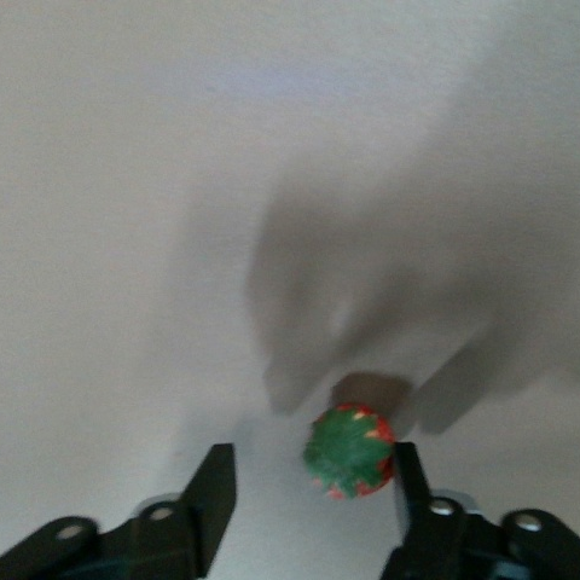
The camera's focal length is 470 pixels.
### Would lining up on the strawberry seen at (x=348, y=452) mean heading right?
yes

